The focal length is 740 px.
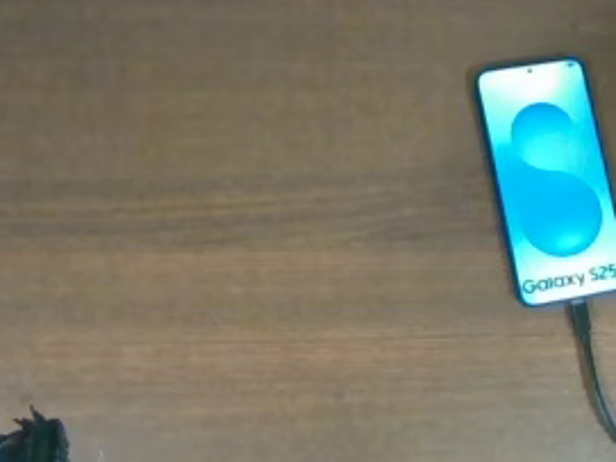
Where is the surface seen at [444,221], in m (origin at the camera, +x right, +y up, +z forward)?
(0.089, 0.006, 0.470)

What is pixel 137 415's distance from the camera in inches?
18.09

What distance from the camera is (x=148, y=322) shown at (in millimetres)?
468

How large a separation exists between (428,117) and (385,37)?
0.203ft

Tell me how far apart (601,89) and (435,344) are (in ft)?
0.682

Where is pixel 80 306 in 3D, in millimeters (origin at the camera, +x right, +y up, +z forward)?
(-133, -45, 471)

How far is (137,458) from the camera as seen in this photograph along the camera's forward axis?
456mm

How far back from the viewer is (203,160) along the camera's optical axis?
18.98 inches

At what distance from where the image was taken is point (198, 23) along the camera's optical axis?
0.496 m

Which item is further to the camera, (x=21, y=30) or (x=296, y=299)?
(x=21, y=30)

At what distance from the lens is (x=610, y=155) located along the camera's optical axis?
1.552ft

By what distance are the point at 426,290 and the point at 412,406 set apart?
0.237 ft

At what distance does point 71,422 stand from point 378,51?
0.297 m

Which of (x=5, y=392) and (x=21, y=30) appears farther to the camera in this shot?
(x=21, y=30)

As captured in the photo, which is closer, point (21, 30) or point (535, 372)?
point (535, 372)

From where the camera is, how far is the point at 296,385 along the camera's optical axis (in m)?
0.458

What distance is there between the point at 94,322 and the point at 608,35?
385 mm

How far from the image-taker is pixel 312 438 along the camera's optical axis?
0.453m

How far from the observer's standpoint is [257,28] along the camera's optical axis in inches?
19.48

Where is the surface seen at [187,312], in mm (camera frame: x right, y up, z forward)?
(-71, -50, 467)

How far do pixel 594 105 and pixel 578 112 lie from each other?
17 millimetres
